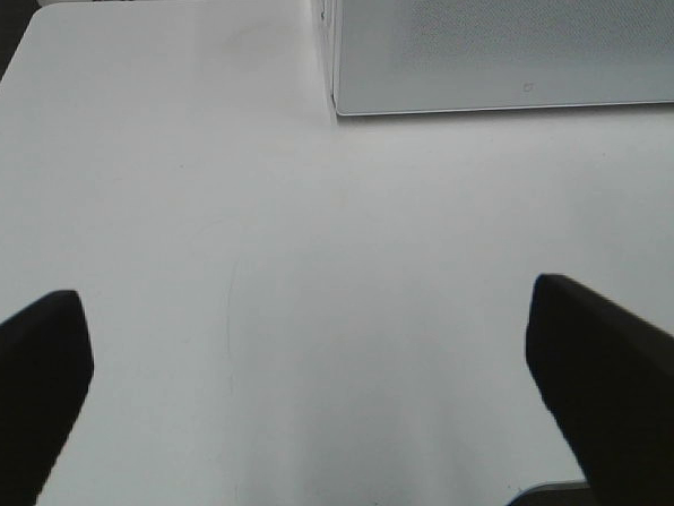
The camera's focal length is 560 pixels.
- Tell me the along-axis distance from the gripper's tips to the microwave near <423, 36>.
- About 370 mm.
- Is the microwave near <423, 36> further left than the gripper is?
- No.
